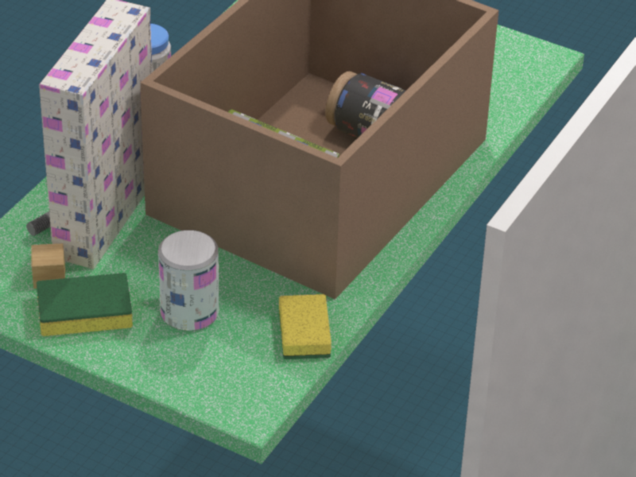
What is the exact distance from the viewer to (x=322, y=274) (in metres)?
2.604

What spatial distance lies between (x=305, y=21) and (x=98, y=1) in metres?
1.880

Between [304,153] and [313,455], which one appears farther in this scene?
[313,455]

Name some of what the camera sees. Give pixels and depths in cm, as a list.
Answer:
- sponge [84, 304]: 255.6 cm
- can [188, 280]: 250.5 cm

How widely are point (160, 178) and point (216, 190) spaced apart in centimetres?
9.2

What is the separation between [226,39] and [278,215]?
0.926 ft

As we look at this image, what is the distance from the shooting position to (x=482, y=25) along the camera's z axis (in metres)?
2.704

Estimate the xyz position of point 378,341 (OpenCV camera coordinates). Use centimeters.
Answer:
(11.5, 19.5, 387.6)

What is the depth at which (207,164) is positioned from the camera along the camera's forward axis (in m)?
2.608

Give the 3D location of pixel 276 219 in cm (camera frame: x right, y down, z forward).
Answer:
(-5.3, -2.4, 259.4)

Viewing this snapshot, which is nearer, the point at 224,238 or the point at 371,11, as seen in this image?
the point at 224,238

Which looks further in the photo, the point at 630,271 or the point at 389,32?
the point at 389,32

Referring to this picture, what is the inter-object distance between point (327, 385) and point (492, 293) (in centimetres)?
174.5

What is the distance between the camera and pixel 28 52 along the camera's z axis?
179.01 inches

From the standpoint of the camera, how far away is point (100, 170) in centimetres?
258.3

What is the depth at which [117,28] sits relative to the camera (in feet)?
8.432

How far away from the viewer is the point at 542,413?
2394 mm

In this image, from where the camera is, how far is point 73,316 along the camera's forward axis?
2.539 metres
